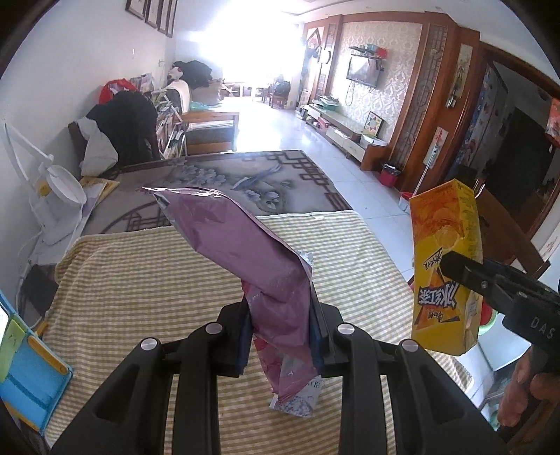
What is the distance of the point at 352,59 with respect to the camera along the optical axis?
7.758 ft

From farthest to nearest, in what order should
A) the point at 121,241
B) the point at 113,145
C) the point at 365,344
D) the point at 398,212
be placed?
the point at 398,212
the point at 113,145
the point at 121,241
the point at 365,344

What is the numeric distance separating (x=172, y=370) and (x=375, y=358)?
72 millimetres

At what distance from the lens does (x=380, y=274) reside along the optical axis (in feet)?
1.294

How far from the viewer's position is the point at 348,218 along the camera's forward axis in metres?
0.503

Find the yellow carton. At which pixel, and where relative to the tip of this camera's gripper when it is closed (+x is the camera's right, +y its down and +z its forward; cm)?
(430, 250), offset (11.8, -2.4, 0.8)

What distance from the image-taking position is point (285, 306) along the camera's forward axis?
90mm

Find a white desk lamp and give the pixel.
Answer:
(60, 189)

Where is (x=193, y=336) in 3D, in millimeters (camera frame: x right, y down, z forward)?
(-33, 39, 72)

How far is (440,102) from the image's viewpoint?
1424 millimetres

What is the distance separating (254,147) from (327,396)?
2666mm

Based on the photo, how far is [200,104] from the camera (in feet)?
7.090

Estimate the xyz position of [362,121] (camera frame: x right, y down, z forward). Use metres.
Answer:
(1.219, -1.695, 2.692)

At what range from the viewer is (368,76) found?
7.366ft

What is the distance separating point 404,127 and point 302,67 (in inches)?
123.82

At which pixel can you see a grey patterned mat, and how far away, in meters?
[228,182], 0.547 meters

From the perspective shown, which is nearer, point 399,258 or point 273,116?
point 399,258

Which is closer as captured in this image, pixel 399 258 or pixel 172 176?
pixel 172 176

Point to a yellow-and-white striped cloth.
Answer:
[158, 280]

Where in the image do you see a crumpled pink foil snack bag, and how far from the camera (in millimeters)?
(245, 245), 85 millimeters

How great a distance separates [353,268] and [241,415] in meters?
0.320

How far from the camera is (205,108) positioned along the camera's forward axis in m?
2.126

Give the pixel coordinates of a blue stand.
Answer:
(32,378)
